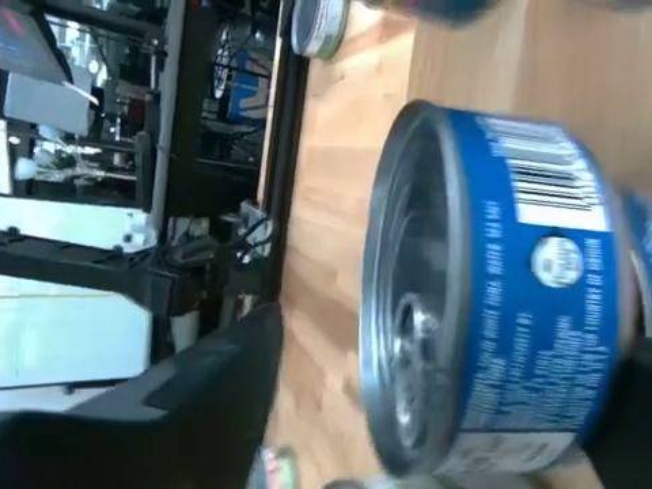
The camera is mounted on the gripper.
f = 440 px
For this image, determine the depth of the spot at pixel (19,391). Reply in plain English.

The depth is 2.86 meters.

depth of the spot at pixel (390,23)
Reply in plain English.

Approximately 0.36 meters.

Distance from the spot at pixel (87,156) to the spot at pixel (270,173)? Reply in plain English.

Roughly 2.68 meters in a straight line.

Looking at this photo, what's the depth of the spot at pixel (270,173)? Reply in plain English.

0.61 meters, roughly.

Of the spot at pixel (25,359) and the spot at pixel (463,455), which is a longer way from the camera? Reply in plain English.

It would be the spot at pixel (25,359).

